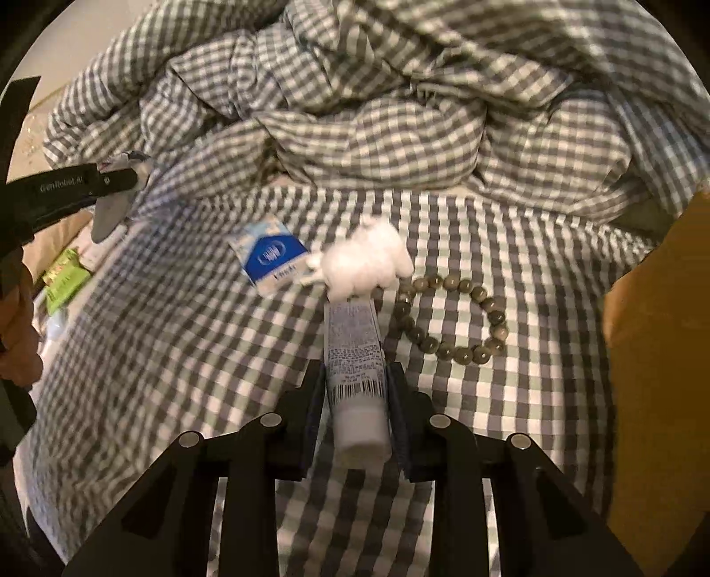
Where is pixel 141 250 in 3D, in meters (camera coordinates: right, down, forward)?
(-0.291, -0.065, 0.286)

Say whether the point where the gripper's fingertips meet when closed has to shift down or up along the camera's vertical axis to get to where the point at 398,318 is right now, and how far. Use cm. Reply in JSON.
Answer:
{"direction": "up", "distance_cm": 2.2}

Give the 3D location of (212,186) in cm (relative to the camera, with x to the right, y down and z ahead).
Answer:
(-19.7, -15.4, 32.0)

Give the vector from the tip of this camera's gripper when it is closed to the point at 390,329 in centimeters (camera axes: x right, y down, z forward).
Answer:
(2.3, -1.5, 5.9)

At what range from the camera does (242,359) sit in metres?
0.18

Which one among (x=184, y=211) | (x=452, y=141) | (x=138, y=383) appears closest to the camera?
(x=138, y=383)

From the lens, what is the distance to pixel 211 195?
0.33 metres

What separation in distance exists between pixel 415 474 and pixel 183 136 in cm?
45.5

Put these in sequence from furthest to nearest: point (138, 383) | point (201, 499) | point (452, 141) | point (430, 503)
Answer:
point (452, 141) > point (138, 383) > point (430, 503) > point (201, 499)

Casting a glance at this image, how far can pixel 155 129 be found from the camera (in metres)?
0.26

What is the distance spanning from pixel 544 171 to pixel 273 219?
0.919 ft

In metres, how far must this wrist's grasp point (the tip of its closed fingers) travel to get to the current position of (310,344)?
0.07

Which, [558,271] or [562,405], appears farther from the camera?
[558,271]

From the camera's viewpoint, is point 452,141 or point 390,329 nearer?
point 390,329

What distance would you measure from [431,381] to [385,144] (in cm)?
23.1

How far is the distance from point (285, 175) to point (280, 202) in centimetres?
9.2

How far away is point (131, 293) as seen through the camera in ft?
0.80

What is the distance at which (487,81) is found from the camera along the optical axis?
0.17 metres

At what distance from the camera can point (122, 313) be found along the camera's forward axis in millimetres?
225

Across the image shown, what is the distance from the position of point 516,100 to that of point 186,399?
0.37 metres

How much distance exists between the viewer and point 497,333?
0.17 metres

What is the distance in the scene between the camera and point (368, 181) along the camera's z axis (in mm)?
277

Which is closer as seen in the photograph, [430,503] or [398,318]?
[430,503]

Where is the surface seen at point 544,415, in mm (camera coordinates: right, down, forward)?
(121, 75, 132)

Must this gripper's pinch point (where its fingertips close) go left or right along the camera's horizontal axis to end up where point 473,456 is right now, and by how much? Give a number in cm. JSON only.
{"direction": "right", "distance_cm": 3.0}

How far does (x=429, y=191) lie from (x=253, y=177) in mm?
224

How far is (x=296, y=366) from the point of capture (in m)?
0.17
